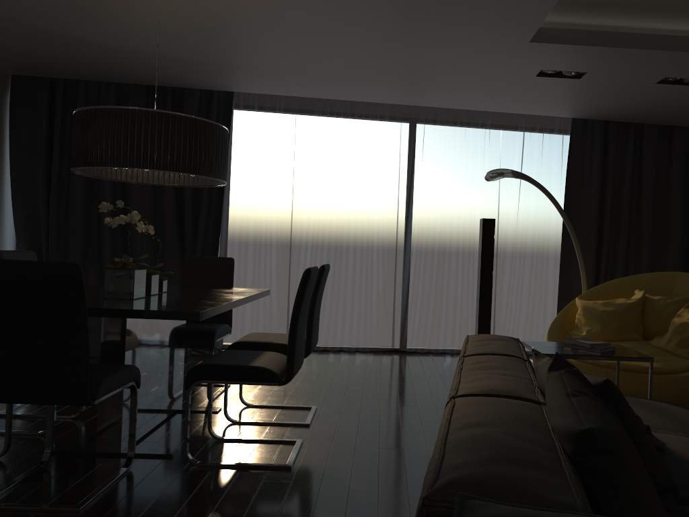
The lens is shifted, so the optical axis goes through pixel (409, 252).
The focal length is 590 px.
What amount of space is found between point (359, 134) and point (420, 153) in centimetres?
67

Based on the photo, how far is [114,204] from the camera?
5.68 meters

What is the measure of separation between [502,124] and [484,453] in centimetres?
563

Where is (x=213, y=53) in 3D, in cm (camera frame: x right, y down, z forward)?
(-148, -151, 448)

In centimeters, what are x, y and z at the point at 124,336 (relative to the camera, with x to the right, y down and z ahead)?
(-140, 41, 290)

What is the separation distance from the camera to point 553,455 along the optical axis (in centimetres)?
119

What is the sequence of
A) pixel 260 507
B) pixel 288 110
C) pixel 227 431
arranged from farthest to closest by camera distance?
pixel 288 110 → pixel 227 431 → pixel 260 507

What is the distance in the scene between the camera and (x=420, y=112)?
6.28 metres

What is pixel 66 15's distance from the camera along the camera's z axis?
3857 millimetres

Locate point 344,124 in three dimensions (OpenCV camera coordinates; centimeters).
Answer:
(-68, -134, 618)

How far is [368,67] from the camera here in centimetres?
465

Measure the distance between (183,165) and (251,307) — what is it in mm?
3211

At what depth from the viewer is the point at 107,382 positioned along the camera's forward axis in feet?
8.05

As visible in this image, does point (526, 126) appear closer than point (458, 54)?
No

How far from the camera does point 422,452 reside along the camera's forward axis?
316cm

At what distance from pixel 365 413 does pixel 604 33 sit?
299 centimetres

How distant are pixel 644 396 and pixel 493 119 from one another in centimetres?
347

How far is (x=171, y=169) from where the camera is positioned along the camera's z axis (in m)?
3.01

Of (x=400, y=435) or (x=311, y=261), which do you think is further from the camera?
(x=311, y=261)

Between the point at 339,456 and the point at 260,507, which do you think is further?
the point at 339,456

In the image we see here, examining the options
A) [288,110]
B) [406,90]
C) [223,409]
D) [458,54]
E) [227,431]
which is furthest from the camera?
[288,110]

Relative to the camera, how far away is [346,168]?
20.2 ft

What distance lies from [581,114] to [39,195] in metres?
5.32
